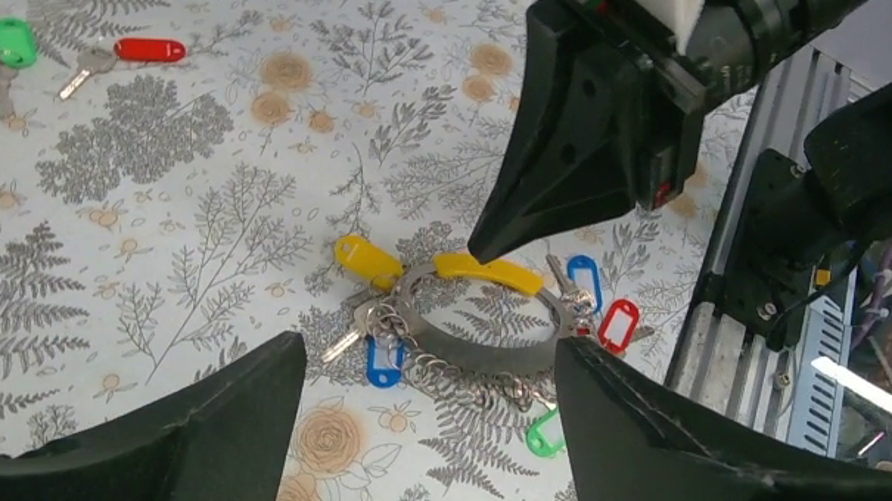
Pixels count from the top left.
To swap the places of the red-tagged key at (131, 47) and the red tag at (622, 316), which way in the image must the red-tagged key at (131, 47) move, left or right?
right
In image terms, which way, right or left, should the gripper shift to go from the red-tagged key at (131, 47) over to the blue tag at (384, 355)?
right
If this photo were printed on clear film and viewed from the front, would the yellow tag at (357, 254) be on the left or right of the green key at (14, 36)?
right
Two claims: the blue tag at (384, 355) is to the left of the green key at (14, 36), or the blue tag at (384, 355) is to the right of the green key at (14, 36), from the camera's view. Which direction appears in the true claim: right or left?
right
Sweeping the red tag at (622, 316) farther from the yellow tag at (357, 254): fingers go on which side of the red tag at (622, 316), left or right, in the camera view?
left
